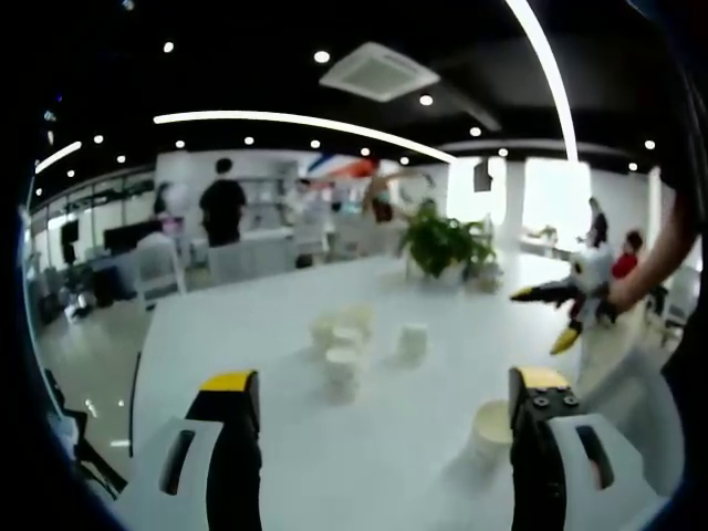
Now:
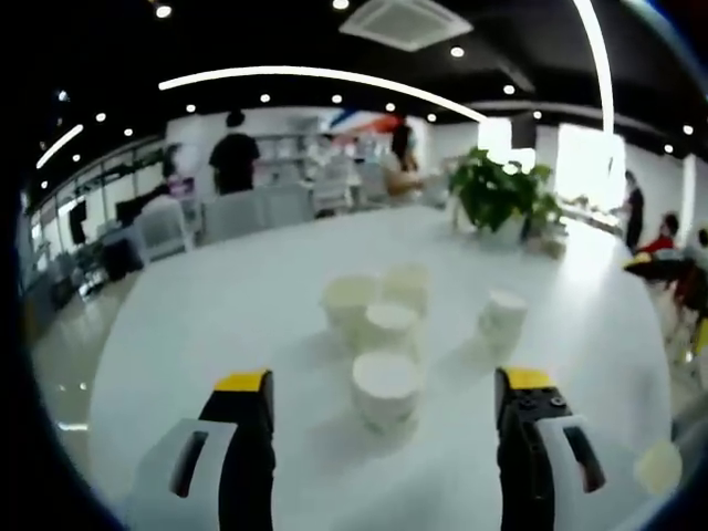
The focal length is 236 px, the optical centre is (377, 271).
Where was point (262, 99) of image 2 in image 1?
[246, 141]
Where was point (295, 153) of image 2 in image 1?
[276, 196]
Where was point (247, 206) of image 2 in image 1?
[237, 257]
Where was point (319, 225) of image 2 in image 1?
[297, 275]
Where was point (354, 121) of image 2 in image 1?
[331, 165]
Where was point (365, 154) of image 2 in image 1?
[341, 199]
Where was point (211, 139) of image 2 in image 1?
[200, 180]
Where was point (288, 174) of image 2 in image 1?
[269, 217]
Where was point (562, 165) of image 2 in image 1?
[529, 198]
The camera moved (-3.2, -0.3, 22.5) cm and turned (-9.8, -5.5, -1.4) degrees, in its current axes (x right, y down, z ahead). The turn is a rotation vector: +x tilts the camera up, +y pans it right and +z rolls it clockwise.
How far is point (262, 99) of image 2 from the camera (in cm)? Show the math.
Same point in image 1: (246, 141)
Lens distortion: too large to triangulate
Estimated depth ≈ 330.0 cm
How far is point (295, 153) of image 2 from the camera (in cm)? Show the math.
Same point in image 1: (276, 196)
Lens distortion: too large to triangulate
Estimated depth ≈ 424.0 cm
